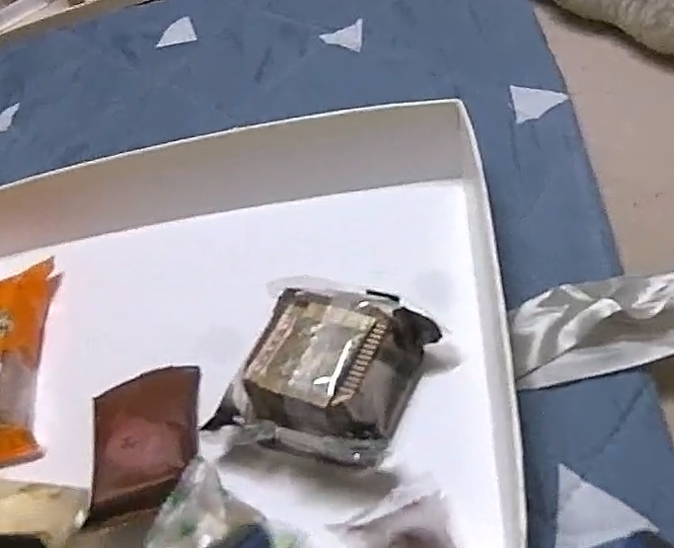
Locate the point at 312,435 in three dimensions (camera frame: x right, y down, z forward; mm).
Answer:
(-10, 62, 281)

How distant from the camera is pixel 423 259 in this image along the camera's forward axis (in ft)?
1.227

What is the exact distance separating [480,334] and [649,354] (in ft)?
0.257

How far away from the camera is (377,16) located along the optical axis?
0.537 m

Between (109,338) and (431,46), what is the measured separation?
0.290m

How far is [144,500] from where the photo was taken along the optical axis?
29.2 cm

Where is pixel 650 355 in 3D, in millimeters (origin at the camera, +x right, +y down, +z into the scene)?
(136, 34, 299)

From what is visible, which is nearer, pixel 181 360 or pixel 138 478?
pixel 138 478

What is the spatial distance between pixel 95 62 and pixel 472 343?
1.454 ft

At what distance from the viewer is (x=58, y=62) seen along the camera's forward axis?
0.618 metres

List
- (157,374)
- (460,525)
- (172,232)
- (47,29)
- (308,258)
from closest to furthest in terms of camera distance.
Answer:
(460,525), (157,374), (308,258), (172,232), (47,29)

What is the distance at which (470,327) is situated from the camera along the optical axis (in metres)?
0.337

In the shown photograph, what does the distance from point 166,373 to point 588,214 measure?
0.758 feet

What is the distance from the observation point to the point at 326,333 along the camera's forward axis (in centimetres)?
30.3

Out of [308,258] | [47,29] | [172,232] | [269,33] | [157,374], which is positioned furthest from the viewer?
[47,29]

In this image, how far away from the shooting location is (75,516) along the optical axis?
0.290 m

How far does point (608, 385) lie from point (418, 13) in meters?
0.341

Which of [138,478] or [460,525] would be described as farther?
[138,478]

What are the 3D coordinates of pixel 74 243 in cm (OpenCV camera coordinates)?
(-16.8, -2.3, 45.0)

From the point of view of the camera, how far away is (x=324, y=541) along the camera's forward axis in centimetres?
27.8

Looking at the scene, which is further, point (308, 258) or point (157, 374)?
point (308, 258)

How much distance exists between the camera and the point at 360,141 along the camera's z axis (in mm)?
401

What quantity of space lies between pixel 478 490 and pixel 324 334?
0.292 ft
